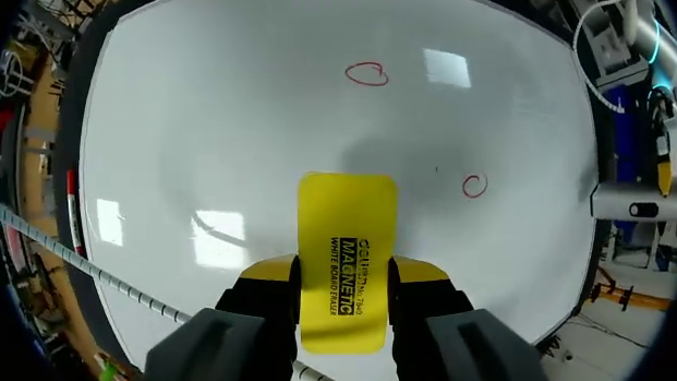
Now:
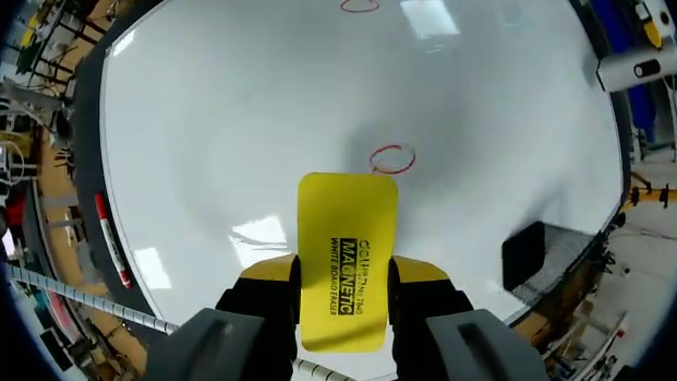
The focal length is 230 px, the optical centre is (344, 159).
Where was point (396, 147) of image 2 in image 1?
hidden
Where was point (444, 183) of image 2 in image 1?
hidden
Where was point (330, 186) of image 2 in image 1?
moved
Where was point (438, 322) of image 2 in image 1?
on the gripper
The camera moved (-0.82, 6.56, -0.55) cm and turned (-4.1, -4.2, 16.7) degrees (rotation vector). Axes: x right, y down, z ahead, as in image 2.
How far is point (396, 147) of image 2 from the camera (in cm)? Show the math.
In image 1: hidden, so can't triangulate
Depth: about 19.5 cm
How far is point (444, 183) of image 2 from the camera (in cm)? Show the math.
In image 1: hidden, so can't triangulate
Depth: about 19.4 cm
